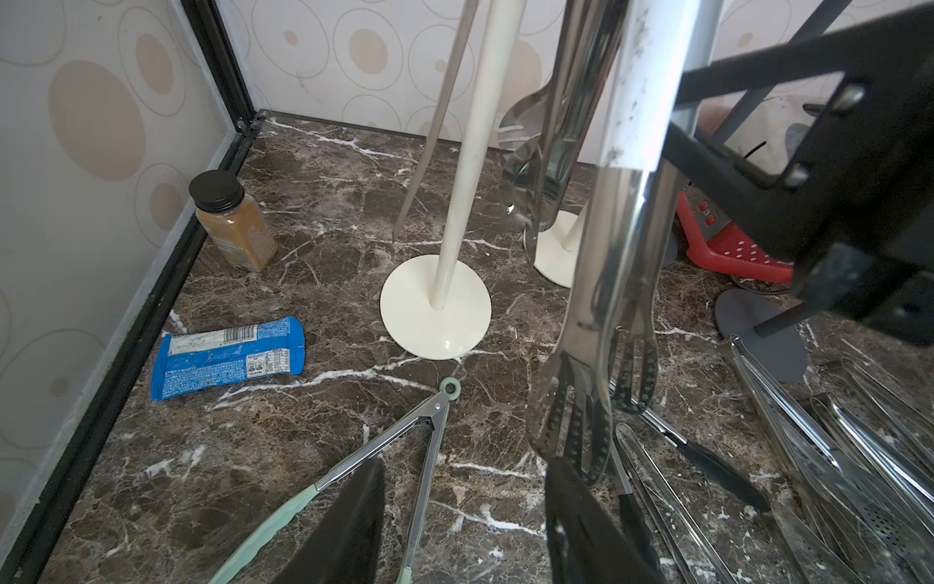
Operator: Would a line sliding down from the top of the photo reach the blue packet at (231, 355) before the spice bottle at (228, 211)?
Robot: no
Operator: Which direction in the picture, right or left, would the spice bottle at (228, 211) travel if it were pushed directly toward the gripper?
Robot: right
